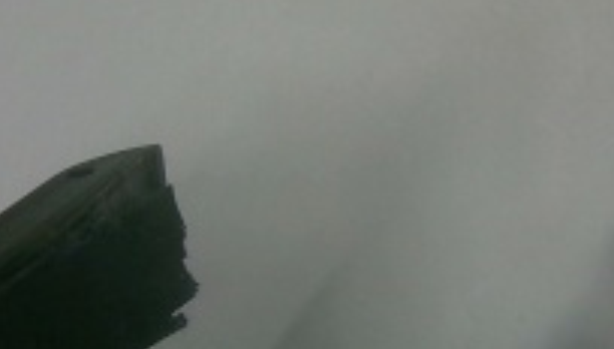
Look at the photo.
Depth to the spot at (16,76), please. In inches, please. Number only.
6.2
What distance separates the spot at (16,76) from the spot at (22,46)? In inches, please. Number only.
0.3
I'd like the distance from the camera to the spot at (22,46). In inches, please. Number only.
6.4
